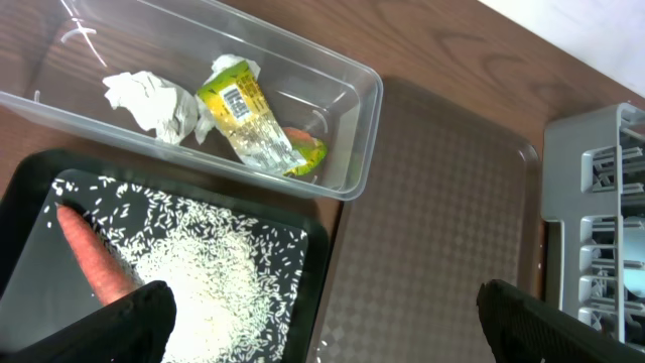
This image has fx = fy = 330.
- lateral correction for the black tray seen at (41,166): left
- gap fingertips the brown tray seen at (437,230): 36.8 cm
- TCP to the black tray seen at (41,166) along tool axis: 19.6 cm
